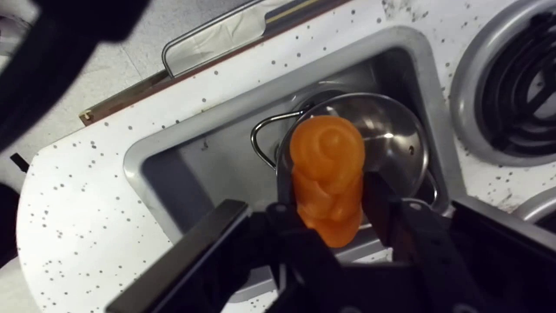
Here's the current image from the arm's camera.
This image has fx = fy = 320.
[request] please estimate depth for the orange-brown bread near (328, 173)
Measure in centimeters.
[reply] Roughly 14.4 centimeters
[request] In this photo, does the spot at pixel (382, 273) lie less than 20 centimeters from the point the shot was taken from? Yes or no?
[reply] Yes
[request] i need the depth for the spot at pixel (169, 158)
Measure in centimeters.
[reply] Roughly 30.5 centimeters
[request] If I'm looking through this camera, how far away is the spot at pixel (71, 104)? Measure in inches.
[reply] Roughly 36.5 inches
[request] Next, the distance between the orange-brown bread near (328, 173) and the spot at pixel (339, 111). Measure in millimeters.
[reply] Roughly 100 millimeters
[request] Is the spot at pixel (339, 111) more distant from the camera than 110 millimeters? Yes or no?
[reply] Yes
